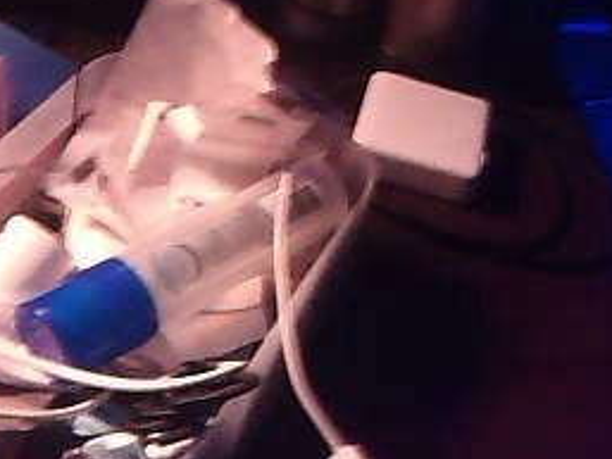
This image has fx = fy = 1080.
Length of the straight line joining the spot at (165, 63) and the spot at (486, 362) (millimetres)?
=> 221 mm
Based on this photo, what's the distance between the spot at (496, 336) and the spot at (579, 110) (millimetres)?
=> 235 mm
How far back from the spot at (98, 160) is the spot at (579, 110) along the optical axis (millimetres)?
=> 232 mm
How far is the spot at (510, 265) from where the picture was taken (millimetres)?
=> 618 mm
What distance separates the spot at (363, 105) from the spot at (98, 160) (millimetres)?
=> 198 mm
For the spot at (363, 105) and the spot at (486, 362), which is farther from the camera?
=> the spot at (363, 105)
